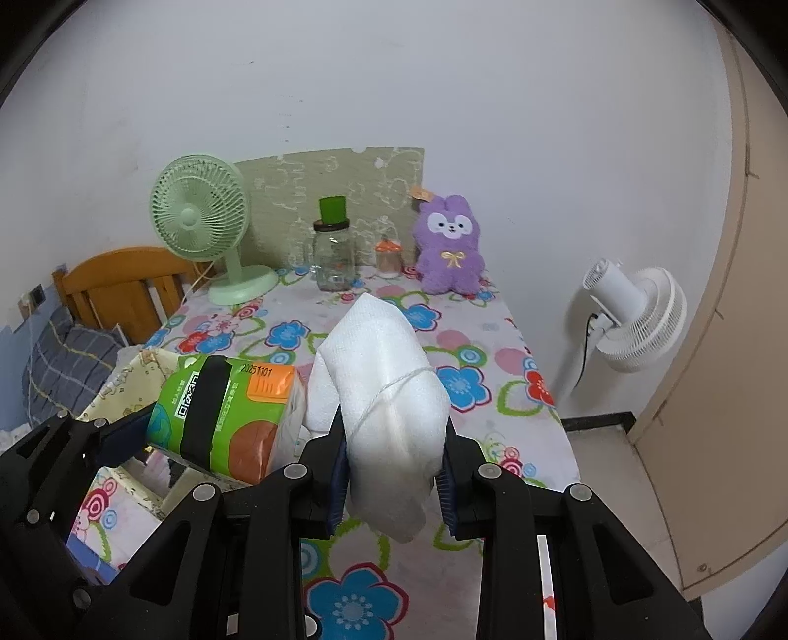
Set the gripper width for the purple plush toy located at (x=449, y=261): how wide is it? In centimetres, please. 12.2 cm
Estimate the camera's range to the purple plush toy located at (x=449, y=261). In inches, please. 22.3 in
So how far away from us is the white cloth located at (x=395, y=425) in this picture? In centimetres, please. 9.6 cm
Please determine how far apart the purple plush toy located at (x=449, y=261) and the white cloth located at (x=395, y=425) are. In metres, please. 0.513 m
